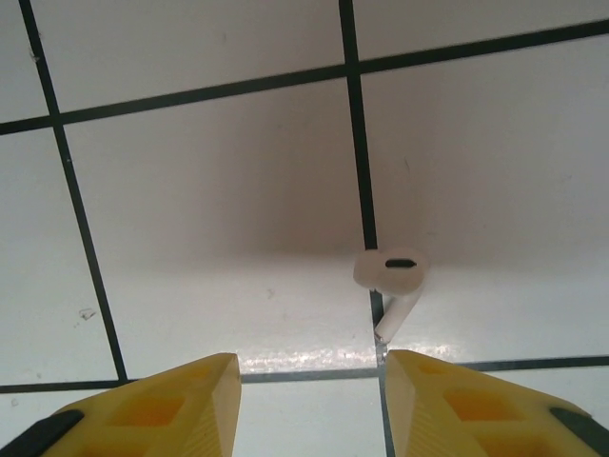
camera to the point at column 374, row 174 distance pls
11.7 cm.
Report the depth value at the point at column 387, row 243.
12.1 cm.
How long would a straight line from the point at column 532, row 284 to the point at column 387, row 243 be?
4.7 cm.
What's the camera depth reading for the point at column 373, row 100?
11.2 cm.
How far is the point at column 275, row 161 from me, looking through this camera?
11.9 cm.
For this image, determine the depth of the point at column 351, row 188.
11.8 cm.
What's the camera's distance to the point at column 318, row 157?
11.8 cm.
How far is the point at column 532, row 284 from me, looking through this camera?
11.7 cm.
